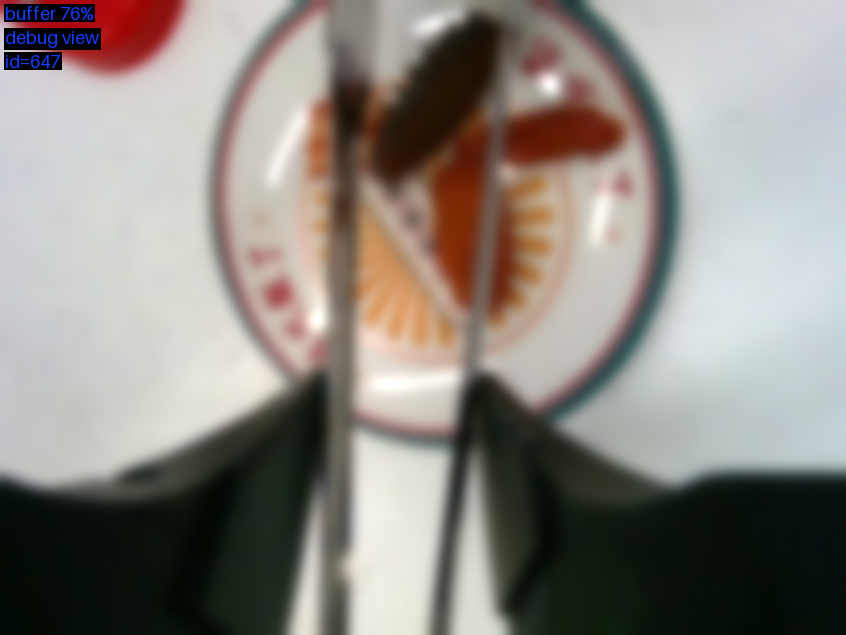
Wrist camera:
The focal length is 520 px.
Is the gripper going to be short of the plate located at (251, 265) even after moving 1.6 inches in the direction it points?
yes

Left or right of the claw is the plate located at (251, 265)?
left

